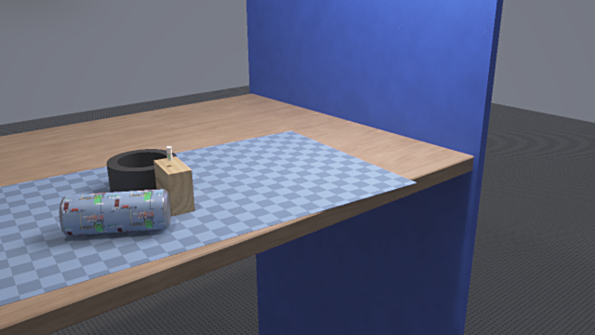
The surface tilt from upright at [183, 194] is 0 deg.
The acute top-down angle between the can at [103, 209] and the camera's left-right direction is 8 deg.
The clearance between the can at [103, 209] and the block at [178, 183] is 7 mm.
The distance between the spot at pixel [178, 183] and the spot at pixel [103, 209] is 109 mm.
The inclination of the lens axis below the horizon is 20 deg.
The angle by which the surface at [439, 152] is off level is 1 deg.
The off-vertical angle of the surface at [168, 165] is 89 deg.
